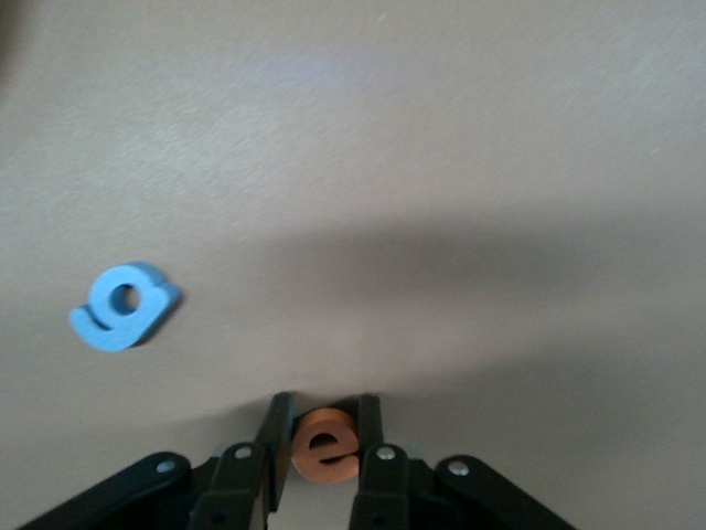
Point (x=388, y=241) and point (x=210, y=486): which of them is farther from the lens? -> point (x=388, y=241)
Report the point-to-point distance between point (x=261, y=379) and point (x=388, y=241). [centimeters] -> 7.0
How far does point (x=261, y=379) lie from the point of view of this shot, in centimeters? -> 15.9
